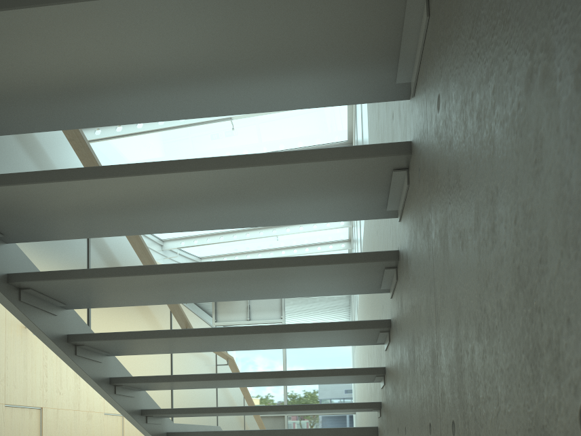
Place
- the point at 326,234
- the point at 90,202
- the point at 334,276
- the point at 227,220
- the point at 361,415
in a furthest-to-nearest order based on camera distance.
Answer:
the point at 326,234 → the point at 361,415 → the point at 334,276 → the point at 227,220 → the point at 90,202

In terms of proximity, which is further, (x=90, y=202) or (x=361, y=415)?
(x=361, y=415)

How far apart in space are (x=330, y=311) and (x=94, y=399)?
7767 millimetres

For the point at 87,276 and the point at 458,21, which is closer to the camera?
the point at 458,21

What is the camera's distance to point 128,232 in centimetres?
226

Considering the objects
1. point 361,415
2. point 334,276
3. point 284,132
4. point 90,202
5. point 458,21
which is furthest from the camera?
point 284,132

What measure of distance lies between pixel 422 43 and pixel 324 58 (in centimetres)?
25

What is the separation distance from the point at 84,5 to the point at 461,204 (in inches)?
36.8

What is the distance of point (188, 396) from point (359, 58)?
3648 mm

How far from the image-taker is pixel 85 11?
1453 mm

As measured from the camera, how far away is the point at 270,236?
13322mm

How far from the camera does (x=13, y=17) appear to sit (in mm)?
1461

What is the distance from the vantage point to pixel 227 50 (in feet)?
5.21

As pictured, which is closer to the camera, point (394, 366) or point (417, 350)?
point (417, 350)

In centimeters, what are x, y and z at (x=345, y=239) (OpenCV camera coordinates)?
(137, 54, 1479)

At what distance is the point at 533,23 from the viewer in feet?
2.23

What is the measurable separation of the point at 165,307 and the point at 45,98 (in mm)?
2738

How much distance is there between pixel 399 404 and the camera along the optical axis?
2167 millimetres

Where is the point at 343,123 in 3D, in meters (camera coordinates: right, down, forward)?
(0.79, -1.33, 9.48)

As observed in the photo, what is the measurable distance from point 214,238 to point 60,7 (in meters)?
12.1

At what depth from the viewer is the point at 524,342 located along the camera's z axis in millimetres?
647

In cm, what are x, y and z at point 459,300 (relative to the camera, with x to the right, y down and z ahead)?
(30, 14, 103)

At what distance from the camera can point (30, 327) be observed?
244 centimetres
